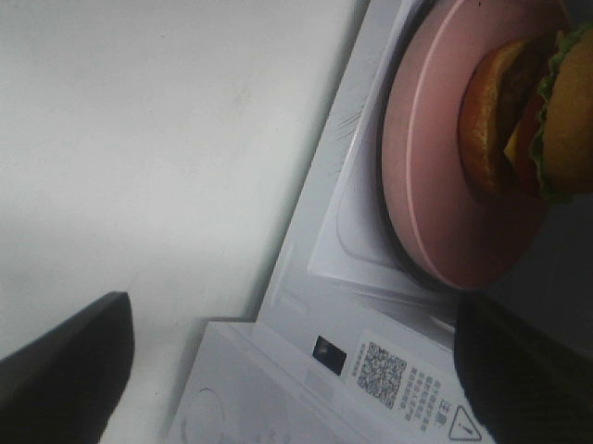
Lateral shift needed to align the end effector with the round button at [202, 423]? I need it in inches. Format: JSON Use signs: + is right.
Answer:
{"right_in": -2.0}
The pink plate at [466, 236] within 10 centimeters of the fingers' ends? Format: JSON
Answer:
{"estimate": false}
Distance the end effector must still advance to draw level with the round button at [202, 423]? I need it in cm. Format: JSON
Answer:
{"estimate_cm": 9.9}
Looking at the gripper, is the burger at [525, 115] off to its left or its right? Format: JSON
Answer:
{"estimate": "right"}
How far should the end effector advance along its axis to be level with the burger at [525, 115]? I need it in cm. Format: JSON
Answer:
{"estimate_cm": 17.8}
